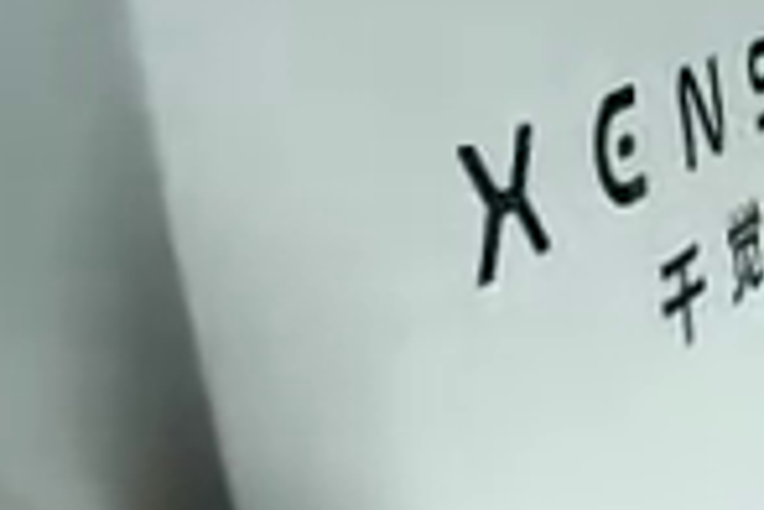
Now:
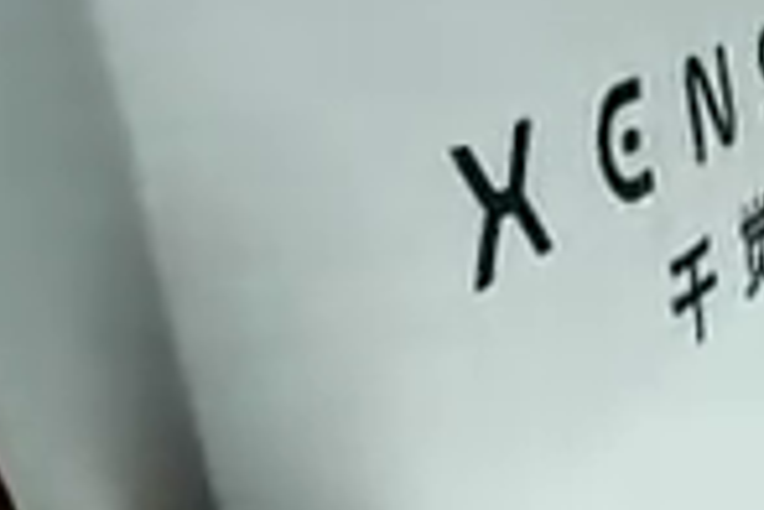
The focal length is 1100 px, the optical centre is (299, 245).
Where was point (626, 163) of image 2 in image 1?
moved
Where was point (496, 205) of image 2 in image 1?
moved
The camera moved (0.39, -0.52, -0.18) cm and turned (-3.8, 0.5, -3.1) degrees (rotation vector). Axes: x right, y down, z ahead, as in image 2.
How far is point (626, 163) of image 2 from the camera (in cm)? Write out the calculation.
Same point in image 1: it moved, so can't triangulate
Estimated depth ≈ 14.4 cm
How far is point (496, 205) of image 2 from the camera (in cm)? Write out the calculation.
Same point in image 1: it moved, so can't triangulate
Estimated depth ≈ 12.5 cm
